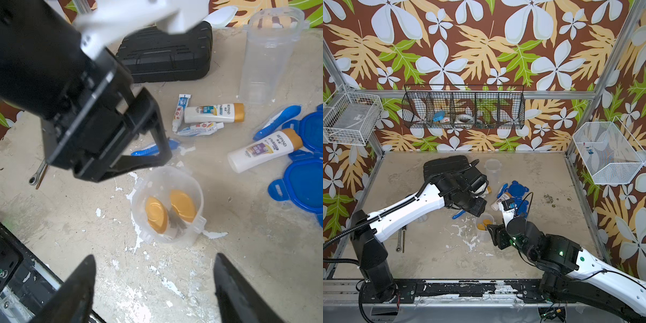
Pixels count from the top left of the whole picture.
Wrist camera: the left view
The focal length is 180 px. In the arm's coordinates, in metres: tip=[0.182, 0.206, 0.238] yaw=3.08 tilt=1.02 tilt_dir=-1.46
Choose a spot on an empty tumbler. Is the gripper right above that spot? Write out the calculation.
Empty tumbler: pixel (268, 53)
Spot straight below the gripper: (191, 272)
Error right in the picture ≈ 0.156 m
Error up in the picture ≈ 0.275 m
Picture right, in the arm's axes = (cos(yaw), sin(yaw)) = (cos(3.08), sin(3.08)) = (-0.998, 0.062)
Picture up, in the arm's axes = (-sin(yaw), cos(yaw)) = (-0.062, -0.998)
Move = error right × picture right + error up × picture up = 0.156 × (-0.998, 0.062) + 0.275 × (-0.062, -0.998) = (-0.173, -0.265) m
Goal = tip + move = (0.182, 0.206) + (-0.173, -0.265) = (0.009, -0.059) m
Distance to move = √((-0.173)² + (-0.265)²) = 0.316 m
Lined up (within 0.02 m)? 0.316 ≥ 0.02, so no
